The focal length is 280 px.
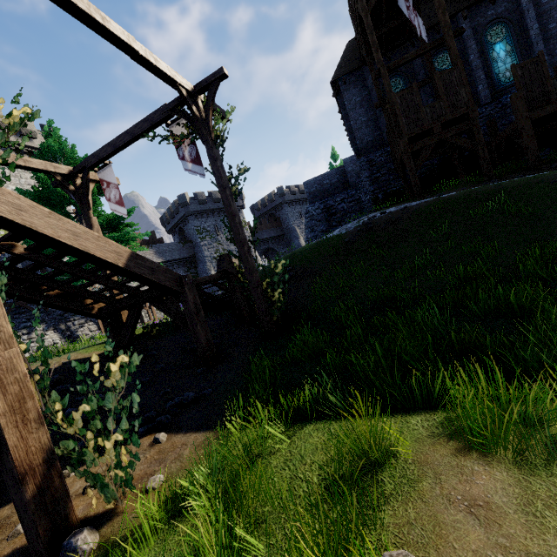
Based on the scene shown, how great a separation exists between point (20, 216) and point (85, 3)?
4150mm

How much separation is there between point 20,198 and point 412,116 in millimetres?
15311

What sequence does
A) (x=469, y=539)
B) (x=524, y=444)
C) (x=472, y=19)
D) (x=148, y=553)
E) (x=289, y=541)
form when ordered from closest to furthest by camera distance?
(x=469, y=539), (x=289, y=541), (x=524, y=444), (x=148, y=553), (x=472, y=19)

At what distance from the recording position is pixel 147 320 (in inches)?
1431

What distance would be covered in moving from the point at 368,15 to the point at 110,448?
1897cm

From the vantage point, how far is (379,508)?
2.17 meters

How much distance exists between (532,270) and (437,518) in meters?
6.06

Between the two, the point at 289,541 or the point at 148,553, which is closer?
the point at 289,541

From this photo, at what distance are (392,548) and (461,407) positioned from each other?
157 centimetres

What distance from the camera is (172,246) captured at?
41.2 m

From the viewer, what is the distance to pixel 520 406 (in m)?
2.36

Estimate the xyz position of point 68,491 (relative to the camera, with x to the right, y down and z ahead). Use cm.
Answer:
(-225, 228, 299)

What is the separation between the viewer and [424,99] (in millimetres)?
18750

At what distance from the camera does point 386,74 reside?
13570 mm

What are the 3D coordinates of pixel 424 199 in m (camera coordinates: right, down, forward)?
(6.67, -3.60, 12.74)

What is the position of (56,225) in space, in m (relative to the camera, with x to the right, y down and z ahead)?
(-3.97, -0.94, 4.98)

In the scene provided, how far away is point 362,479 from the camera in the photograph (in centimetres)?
248

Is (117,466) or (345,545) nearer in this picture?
(345,545)

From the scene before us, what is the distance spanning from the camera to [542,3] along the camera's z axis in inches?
645

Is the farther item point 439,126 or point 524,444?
point 439,126

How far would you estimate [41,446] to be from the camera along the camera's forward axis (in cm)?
288

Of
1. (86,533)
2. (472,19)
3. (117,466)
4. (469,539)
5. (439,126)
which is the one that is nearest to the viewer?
(469,539)

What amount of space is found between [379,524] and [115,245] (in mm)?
6282
